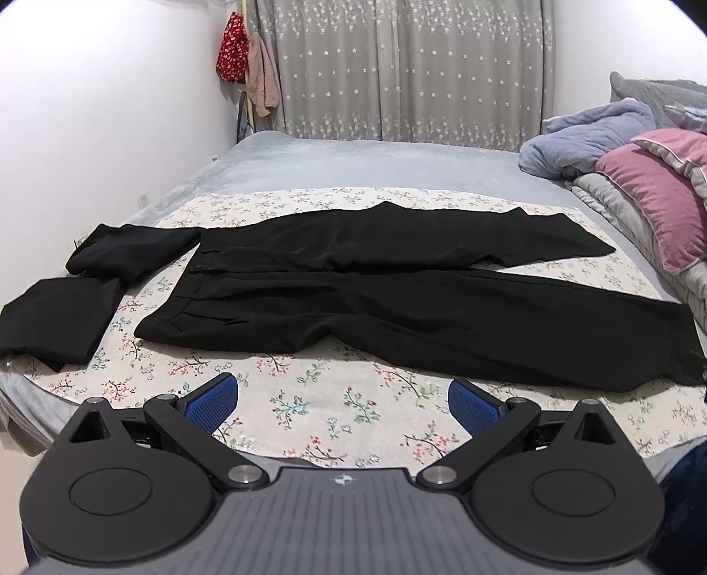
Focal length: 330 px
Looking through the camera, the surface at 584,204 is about 80.5 cm away.
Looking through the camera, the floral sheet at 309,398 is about 32.6 cm away.
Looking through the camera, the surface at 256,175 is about 101.9 cm away.
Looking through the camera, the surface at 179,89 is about 154.8 cm away.
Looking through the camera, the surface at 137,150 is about 136.1 cm away.
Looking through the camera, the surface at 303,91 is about 207.8 cm away.
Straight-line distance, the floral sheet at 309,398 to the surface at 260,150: 130.9 cm.
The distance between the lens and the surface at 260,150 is 132.6 cm.
